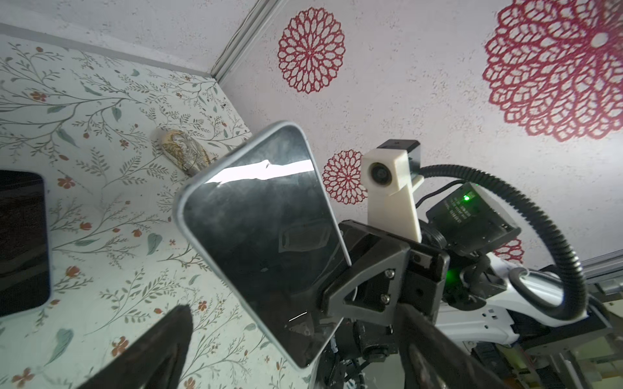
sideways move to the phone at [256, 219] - Left: 1.9 cm
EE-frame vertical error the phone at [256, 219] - Up: 3.2 cm
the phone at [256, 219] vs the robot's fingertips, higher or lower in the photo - Higher
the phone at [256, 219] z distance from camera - 10.1 cm
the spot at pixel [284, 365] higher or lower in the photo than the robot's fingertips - Lower
